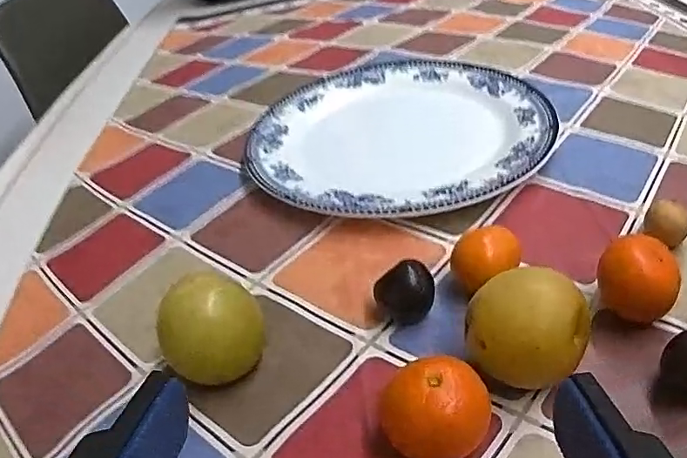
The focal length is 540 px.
Real-world size check: the dark plum or the green apple, which is smaller?
the dark plum
Relative to the big yellow pear, is the green apple on the left or the right in the image?
left
How should the big yellow pear at [527, 326] be displaced, using the camera's left/right, up/down and forward/back directions, so that it sits where the dark plum at [405, 291] is?
left: 0.041 metres, up: 0.008 metres, forward: 0.049 metres
To reach where the blue-rimmed plate at [400, 137] sits, must the big yellow pear move closer to the camera or farther from the camera?
farther
To place the blue-rimmed plate at [400, 137] at the green apple, which direction across the image would it travel, left or right?
left
depth check: moving the green apple to the blue-rimmed plate at [400, 137], does it go closer to the camera or farther from it?
farther
